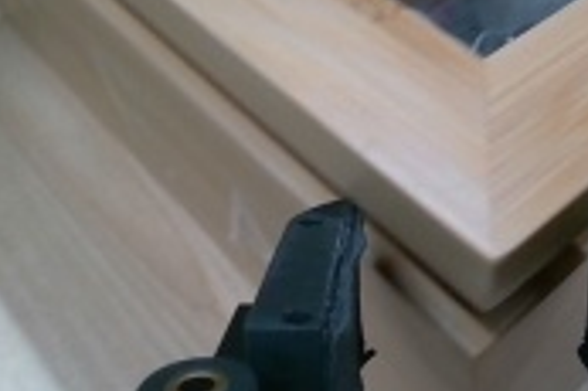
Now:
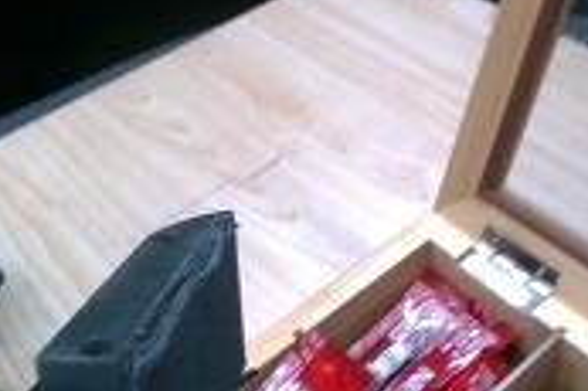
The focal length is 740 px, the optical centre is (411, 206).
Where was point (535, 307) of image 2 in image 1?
out of view
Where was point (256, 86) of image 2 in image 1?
out of view
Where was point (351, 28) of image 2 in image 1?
out of view
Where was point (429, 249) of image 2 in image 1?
out of view
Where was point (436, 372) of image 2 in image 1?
out of view
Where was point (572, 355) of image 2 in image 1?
out of view
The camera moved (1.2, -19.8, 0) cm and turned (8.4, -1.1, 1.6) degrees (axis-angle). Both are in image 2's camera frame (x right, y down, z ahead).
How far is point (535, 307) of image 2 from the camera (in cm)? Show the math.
In image 1: out of view, so can't triangulate
Depth ≈ 27.9 cm
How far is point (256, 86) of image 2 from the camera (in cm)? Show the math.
In image 1: out of view, so can't triangulate
Depth ≈ 51.1 cm
